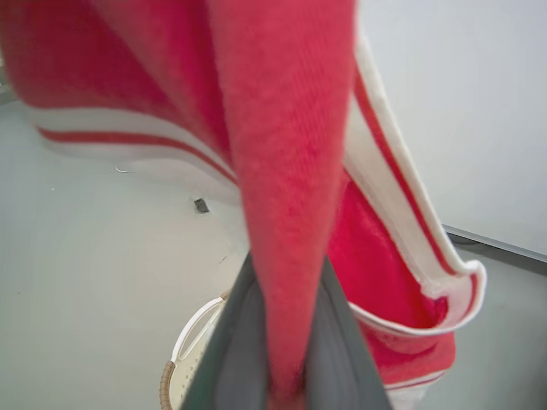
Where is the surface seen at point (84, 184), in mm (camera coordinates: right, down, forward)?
(-721, -79, 1082)

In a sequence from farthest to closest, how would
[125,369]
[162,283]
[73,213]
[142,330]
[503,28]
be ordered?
[73,213] → [162,283] → [142,330] → [125,369] → [503,28]

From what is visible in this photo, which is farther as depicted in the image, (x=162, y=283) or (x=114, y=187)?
(x=114, y=187)

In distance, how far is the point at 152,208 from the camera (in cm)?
92.9

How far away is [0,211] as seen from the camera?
1.007 metres

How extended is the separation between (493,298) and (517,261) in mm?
146

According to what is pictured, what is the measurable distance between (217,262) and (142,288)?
0.190 metres

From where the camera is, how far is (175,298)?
66.3 cm

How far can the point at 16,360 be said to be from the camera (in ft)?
1.918

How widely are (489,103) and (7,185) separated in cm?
160.9

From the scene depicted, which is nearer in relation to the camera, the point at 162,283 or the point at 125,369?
the point at 125,369

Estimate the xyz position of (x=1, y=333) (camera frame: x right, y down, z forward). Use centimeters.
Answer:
(-62.7, 29.8, 63.9)

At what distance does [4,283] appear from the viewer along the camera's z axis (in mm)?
754

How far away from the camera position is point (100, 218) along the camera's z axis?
3.001 ft

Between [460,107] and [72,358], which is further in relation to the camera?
[72,358]

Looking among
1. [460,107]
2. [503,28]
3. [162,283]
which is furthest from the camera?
[162,283]

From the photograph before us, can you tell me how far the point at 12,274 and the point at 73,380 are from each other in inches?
17.03

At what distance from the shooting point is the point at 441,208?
624 millimetres

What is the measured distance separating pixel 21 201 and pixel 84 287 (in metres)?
0.595

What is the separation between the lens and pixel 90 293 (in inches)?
27.67

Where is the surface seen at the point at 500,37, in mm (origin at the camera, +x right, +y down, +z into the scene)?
(353, -261, 395)

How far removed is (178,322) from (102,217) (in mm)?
509

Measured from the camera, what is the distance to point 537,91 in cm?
40.6
